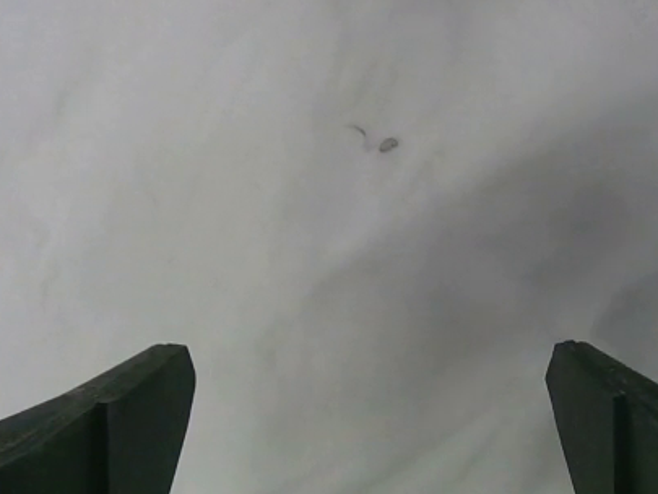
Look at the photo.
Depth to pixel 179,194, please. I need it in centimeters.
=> 21.0 cm
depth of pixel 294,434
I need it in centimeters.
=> 20.3 cm
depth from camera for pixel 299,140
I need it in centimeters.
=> 19.1 cm
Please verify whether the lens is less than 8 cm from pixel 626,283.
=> no
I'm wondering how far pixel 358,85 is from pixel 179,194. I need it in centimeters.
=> 6.9 cm
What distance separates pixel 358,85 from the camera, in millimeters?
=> 181 mm
